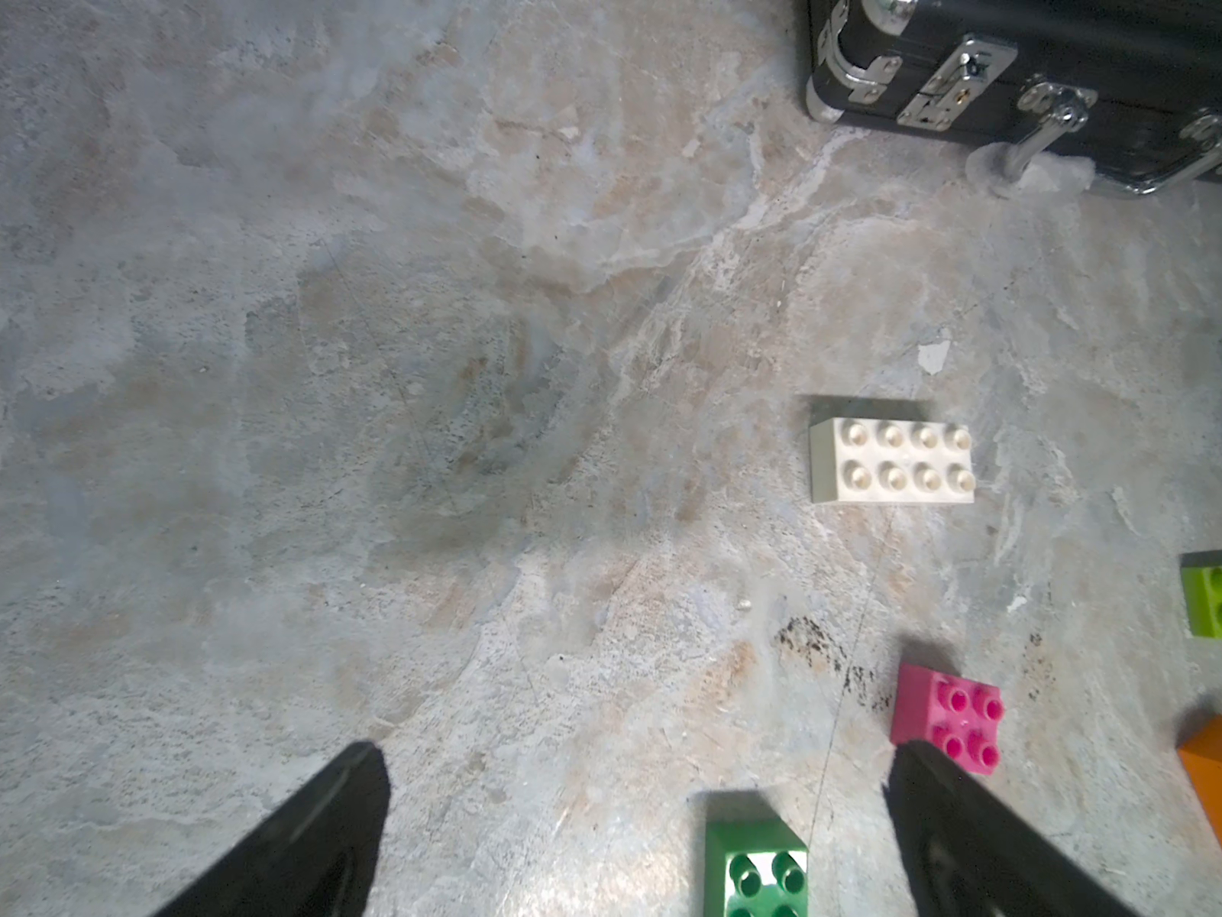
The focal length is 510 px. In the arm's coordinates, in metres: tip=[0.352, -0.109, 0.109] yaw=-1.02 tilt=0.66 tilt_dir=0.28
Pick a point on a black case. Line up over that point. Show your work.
Black case: pixel (1183, 56)
Going straight down, the gripper lands at: (585, 657)
Gap right in the image ≈ 0.239 m
Gap up in the image ≈ 0.224 m
Image right, in the arm's axes = (cos(yaw), sin(yaw)) = (cos(-1.02), sin(-1.02)) = (0.523, -0.852)
Image up, in the arm's axes = (-sin(yaw), cos(yaw)) = (0.852, 0.523)
Move = gap right × image right + gap up × image up = 0.239 × (0.523, -0.852) + 0.224 × (0.852, 0.523) = (0.316, -0.086) m
New position = tip + move = (0.352, -0.109) + (0.316, -0.086) = (0.668, -0.195) m
Length of the move = √(0.316² + (-0.086)²) = 0.327 m
Already lined up (within 0.02 m)? 0.327 ≥ 0.02, so no
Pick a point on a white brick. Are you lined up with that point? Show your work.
White brick: pixel (891, 469)
Going straight down, the gripper lands at: (585, 657)
Gap right in the image ≈ 0.119 m
Gap up in the image ≈ 0.066 m
Image right, in the arm's axes = (cos(yaw), sin(yaw)) = (cos(-1.02), sin(-1.02)) = (0.523, -0.852)
Image up, in the arm's axes = (-sin(yaw), cos(yaw)) = (0.852, 0.523)
Move = gap right × image right + gap up × image up = 0.119 × (0.523, -0.852) + 0.066 × (0.852, 0.523) = (0.118, -0.067) m
New position = tip + move = (0.352, -0.109) + (0.118, -0.067) = (0.470, -0.176) m
Length of the move = √(0.118² + (-0.067)²) = 0.136 m
Lined up (within 0.02 m)? 0.136 ≥ 0.02, so no
